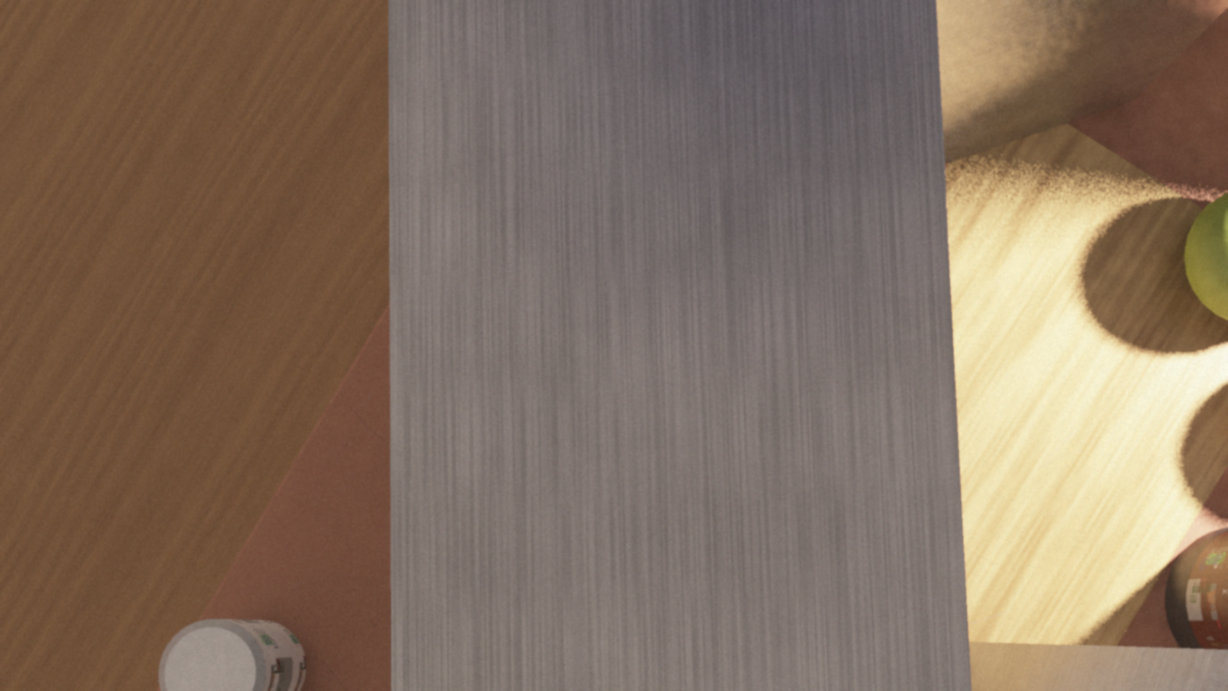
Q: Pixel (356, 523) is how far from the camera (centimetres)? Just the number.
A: 105.9
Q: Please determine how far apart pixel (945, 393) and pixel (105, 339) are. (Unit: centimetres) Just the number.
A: 131.0
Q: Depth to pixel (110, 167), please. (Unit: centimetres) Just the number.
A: 174.2
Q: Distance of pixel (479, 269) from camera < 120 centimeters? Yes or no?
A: Yes
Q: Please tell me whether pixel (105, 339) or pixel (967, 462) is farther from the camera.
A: pixel (105, 339)
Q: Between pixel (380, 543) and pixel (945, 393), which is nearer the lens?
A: pixel (945, 393)
